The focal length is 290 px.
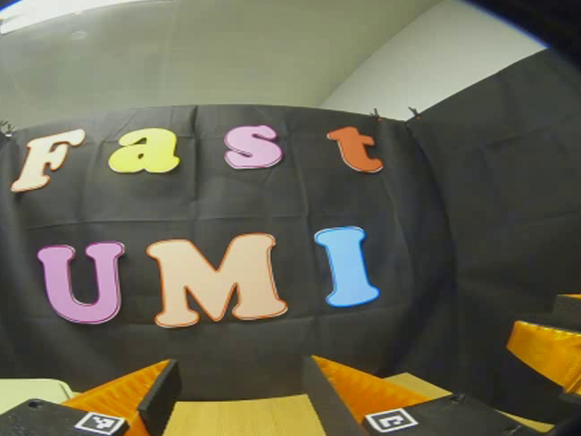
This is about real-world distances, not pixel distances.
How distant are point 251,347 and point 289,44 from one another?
245.1cm

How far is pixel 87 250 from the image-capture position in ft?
2.050

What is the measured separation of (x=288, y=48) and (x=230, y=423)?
271.9 centimetres

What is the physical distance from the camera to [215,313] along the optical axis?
66.6cm

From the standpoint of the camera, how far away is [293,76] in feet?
7.752

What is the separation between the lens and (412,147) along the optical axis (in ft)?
3.250

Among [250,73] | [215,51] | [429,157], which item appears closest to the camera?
[429,157]

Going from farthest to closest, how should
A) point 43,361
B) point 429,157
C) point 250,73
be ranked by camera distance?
point 250,73 → point 429,157 → point 43,361

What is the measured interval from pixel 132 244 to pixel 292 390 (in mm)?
661

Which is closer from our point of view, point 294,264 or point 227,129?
point 294,264

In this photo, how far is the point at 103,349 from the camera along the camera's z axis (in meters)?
0.577

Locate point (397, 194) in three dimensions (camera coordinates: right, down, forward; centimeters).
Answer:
(34.9, -9.3, 86.6)

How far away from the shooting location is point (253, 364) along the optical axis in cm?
66.3

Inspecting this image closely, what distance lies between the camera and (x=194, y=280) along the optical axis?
0.679 m

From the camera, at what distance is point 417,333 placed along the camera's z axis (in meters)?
0.731

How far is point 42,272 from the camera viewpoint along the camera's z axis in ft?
1.888

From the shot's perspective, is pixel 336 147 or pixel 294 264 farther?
pixel 336 147

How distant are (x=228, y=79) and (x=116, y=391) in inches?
110.92

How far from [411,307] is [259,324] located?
45.1 cm

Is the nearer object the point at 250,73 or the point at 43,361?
the point at 43,361

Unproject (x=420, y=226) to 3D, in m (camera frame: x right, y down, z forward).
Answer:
(0.409, 0.019, 0.813)

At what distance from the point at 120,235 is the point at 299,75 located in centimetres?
238.4

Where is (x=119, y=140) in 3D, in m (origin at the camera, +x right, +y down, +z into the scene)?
(-0.580, -0.330, 0.820)
